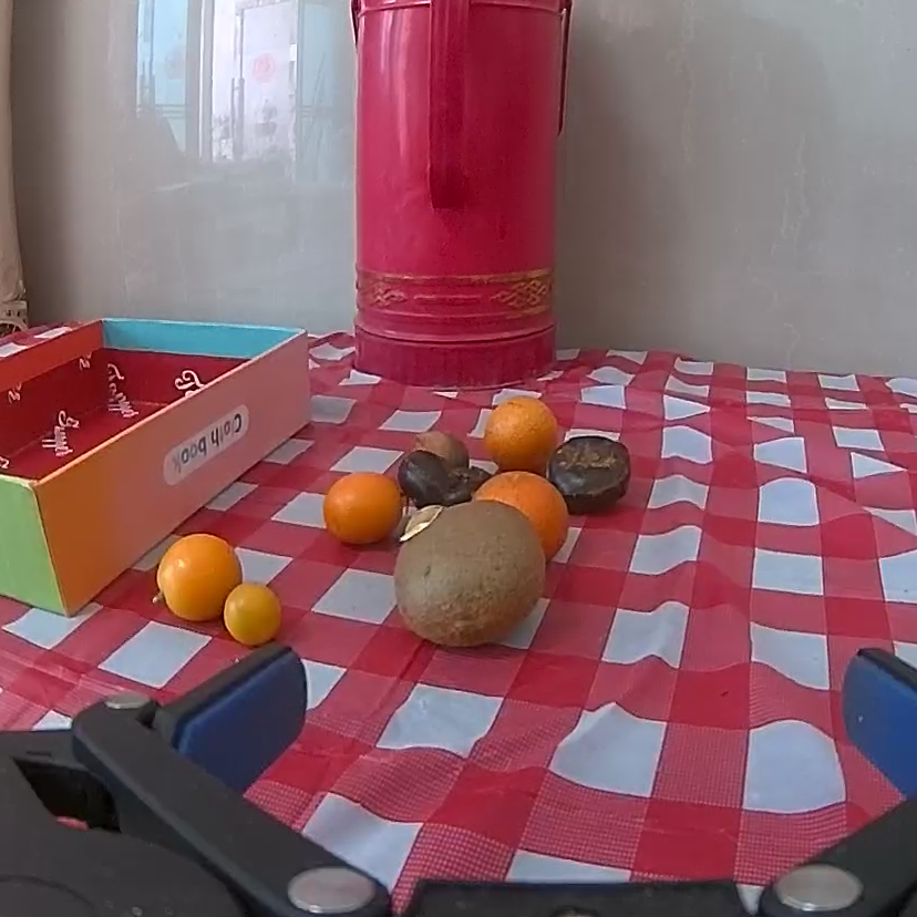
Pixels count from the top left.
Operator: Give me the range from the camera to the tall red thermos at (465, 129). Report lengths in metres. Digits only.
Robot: 0.475
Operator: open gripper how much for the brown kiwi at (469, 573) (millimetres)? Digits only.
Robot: 53
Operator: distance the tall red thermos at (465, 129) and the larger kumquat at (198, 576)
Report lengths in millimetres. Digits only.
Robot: 323
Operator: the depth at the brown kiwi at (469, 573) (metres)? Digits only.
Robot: 0.271
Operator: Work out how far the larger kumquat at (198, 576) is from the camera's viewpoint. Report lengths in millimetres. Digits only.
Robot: 277
